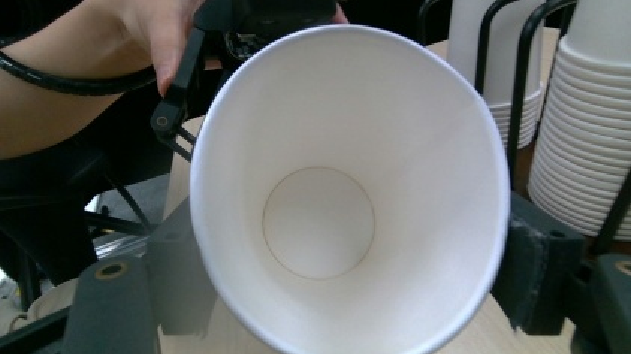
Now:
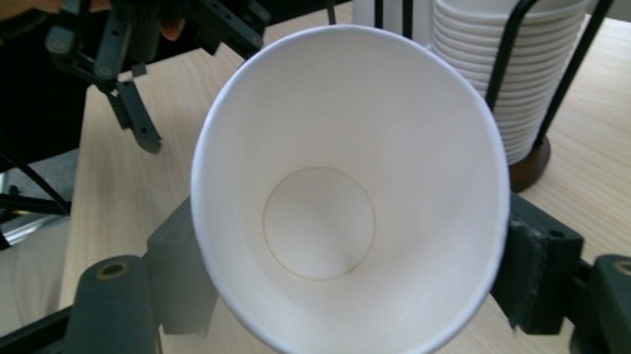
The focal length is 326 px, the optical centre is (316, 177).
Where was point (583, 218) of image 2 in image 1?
out of view
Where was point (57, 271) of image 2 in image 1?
hidden
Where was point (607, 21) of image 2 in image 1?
out of view
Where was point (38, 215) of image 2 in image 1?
[120, 235]
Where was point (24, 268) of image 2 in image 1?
hidden
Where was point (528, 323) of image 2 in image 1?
on the gripper
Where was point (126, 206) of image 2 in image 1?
hidden
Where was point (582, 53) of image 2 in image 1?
out of view
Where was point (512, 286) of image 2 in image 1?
on the gripper
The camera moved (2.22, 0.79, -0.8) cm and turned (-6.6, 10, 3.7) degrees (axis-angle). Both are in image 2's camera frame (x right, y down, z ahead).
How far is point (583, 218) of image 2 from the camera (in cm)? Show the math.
Match in image 1: out of view, so can't triangulate
Depth ~ 19.4 cm
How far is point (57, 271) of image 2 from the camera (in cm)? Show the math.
Match in image 1: hidden, so can't triangulate
Depth ~ 29.0 cm
